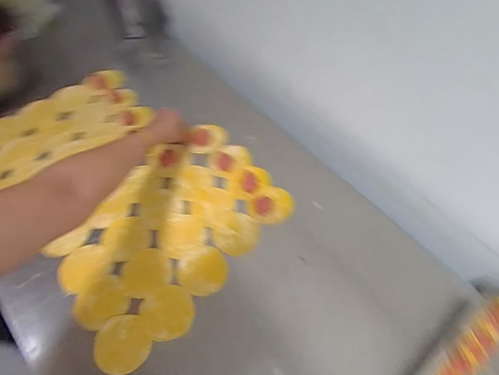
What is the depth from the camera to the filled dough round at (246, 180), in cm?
65.4
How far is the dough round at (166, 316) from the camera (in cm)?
52.8
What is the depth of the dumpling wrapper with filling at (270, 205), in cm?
62.5
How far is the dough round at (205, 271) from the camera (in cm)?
56.3
